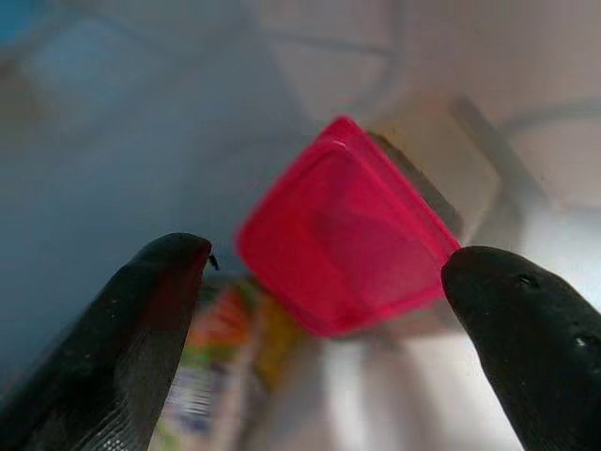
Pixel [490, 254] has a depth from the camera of 8.5 centimetres.
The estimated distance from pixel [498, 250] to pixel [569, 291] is 2.0 centimetres.
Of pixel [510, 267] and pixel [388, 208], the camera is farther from pixel [388, 208].
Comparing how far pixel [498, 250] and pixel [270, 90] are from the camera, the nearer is pixel [498, 250].
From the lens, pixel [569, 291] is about 6.9 centimetres away.
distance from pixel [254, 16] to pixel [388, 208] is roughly 12.6 centimetres
